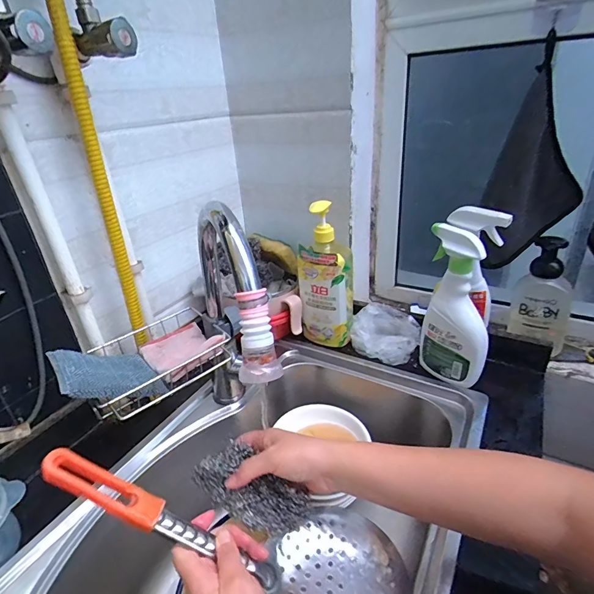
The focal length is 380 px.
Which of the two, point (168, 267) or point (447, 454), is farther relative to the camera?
point (168, 267)

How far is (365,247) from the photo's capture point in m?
0.82

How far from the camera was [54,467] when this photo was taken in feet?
1.02

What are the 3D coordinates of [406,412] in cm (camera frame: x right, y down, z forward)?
(18.5, 19.5, 63.9)

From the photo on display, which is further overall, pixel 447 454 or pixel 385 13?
pixel 385 13

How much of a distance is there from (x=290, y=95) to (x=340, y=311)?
0.39 meters

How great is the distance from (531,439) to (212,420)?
18.09 inches

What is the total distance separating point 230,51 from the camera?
668 millimetres

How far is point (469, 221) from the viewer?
57.0 centimetres

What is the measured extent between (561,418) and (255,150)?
2.397ft

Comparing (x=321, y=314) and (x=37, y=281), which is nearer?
(x=37, y=281)

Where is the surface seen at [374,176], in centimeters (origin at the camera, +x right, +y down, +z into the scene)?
(15.3, -23.8, 74.5)

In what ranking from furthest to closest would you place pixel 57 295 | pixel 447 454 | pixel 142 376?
pixel 57 295, pixel 142 376, pixel 447 454

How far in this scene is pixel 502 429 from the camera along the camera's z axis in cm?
52.9

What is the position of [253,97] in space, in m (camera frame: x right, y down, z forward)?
(-0.079, -0.365, 0.691)

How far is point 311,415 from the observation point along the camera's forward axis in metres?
0.68

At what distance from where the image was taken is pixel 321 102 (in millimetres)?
637

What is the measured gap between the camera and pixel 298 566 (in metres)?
0.39

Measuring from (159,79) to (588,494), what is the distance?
0.72 m

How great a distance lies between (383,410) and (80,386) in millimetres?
476

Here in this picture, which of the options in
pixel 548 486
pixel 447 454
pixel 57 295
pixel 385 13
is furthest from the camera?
pixel 385 13

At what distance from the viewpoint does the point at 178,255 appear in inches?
26.65

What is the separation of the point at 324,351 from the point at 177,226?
0.35m
